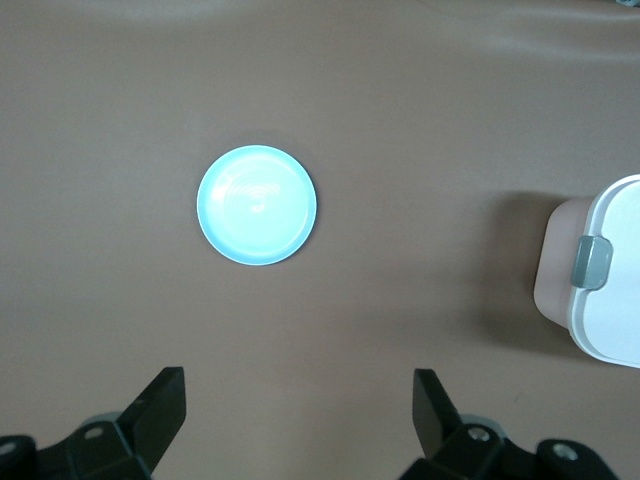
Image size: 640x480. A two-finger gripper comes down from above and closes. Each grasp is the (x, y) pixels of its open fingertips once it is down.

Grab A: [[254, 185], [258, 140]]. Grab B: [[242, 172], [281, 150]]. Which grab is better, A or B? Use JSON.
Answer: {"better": "A", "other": "finger_hits_object"}

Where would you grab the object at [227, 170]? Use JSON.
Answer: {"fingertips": [[271, 207], [320, 206]]}

